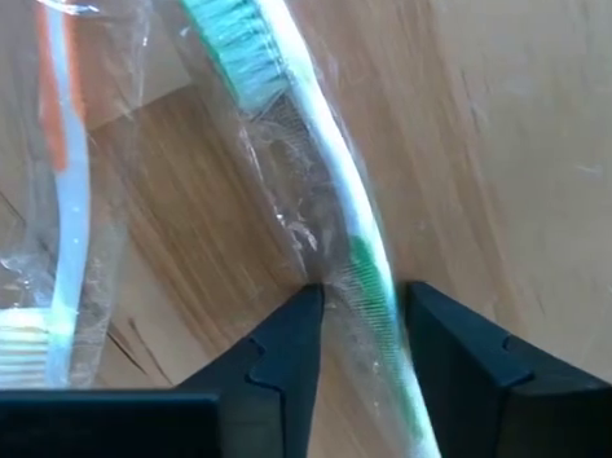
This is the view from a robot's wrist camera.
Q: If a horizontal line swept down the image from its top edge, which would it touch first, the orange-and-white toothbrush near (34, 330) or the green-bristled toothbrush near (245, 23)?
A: The green-bristled toothbrush
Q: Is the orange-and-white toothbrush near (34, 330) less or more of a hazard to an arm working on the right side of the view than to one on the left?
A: Less
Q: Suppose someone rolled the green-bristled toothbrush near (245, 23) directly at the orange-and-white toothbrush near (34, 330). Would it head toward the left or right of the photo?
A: Left
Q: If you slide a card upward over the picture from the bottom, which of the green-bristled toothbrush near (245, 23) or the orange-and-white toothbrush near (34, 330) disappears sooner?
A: The orange-and-white toothbrush
